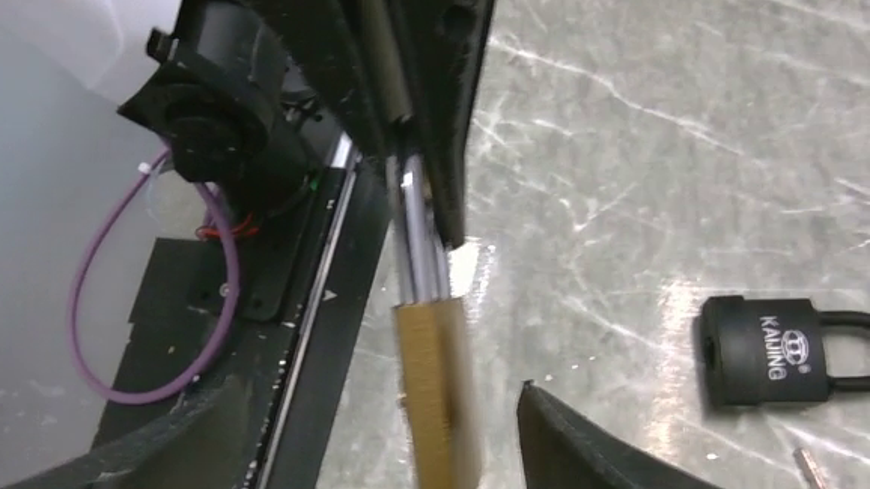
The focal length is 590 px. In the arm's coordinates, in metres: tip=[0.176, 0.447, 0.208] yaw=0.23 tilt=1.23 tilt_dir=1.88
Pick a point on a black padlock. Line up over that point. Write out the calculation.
Black padlock: at (765, 357)
Where the gripper would land: (474, 478)
Gap right in the image ≈ 0.145 m
Gap up in the image ≈ 0.050 m
Image right, in the arm's axes = (cos(yaw), sin(yaw)) = (cos(0.23), sin(0.23)) = (0.974, 0.228)
Image up, in the arm's axes = (-sin(yaw), cos(yaw)) = (-0.228, 0.974)
Move = gap right * image right + gap up * image up = 0.145 * (0.974, 0.228) + 0.050 * (-0.228, 0.974) = (0.130, 0.082) m
Target = tip + move = (0.176, 0.447) + (0.130, 0.082) = (0.306, 0.529) m
Distance to move = sqrt(0.130^2 + 0.082^2) = 0.154 m
Already lined up (within 0.02 m)? 0.154 >= 0.02, so no
